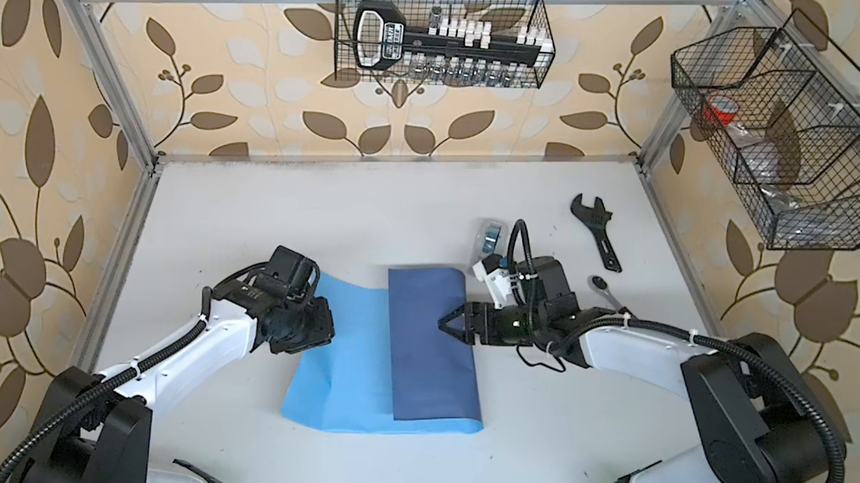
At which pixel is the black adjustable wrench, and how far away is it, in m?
(595, 216), 1.110 m
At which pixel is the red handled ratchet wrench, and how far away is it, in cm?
(598, 283), 100.2 cm
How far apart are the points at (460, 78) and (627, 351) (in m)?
0.517
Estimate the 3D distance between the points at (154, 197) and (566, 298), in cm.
88.5
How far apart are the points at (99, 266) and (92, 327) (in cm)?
13.4
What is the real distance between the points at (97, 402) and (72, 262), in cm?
59.6
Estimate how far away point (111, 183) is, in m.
1.069
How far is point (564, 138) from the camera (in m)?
1.211
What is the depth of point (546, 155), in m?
1.254
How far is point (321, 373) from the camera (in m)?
0.876
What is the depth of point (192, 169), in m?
1.227
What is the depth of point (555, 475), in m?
0.805
